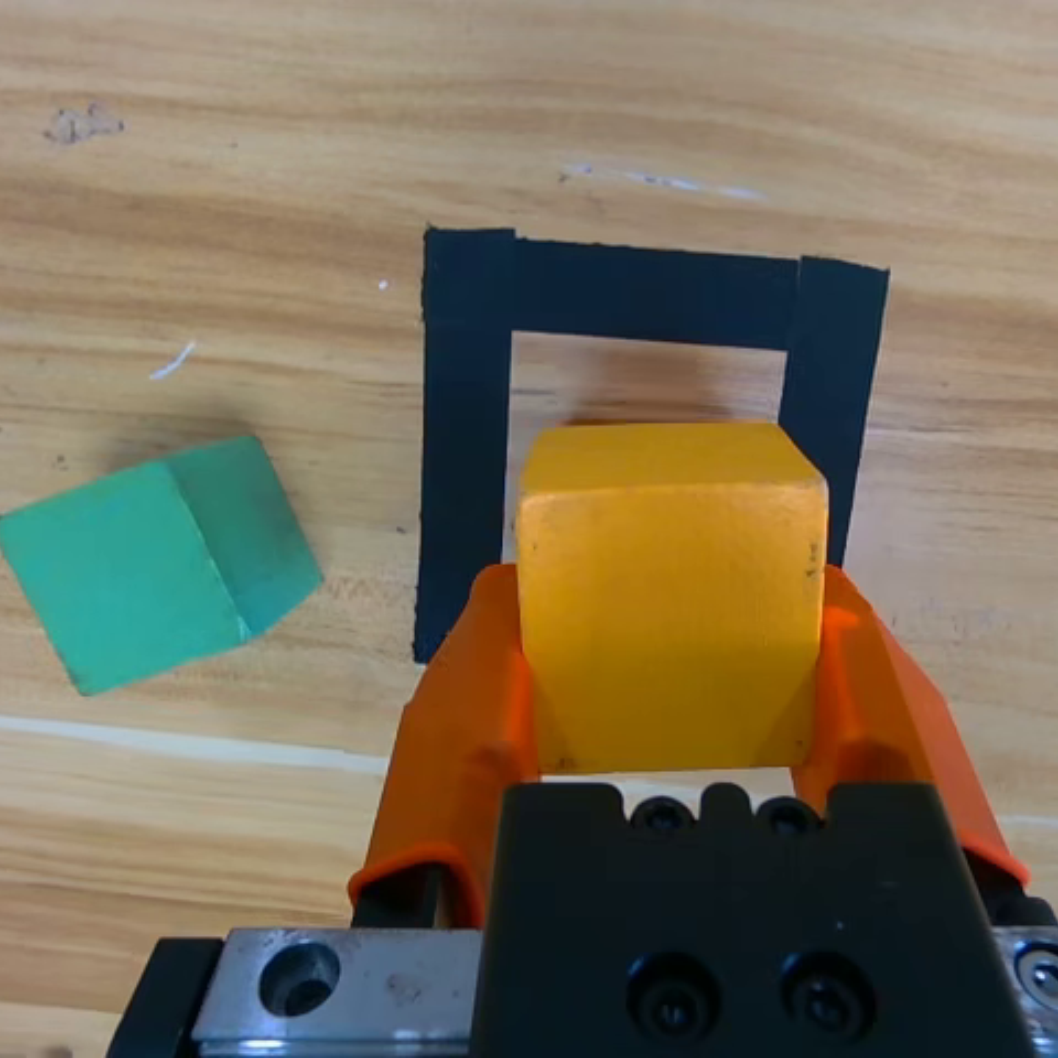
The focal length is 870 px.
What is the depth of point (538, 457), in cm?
12.3
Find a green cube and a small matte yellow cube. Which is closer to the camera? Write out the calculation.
Green cube: pixel (173, 560), depth ≈ 16.9 cm
Small matte yellow cube: pixel (673, 541), depth ≈ 10.8 cm
Compare the depths: 10.8 < 16.9
Closer: small matte yellow cube
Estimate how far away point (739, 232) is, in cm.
18.8
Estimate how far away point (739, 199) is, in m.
0.19
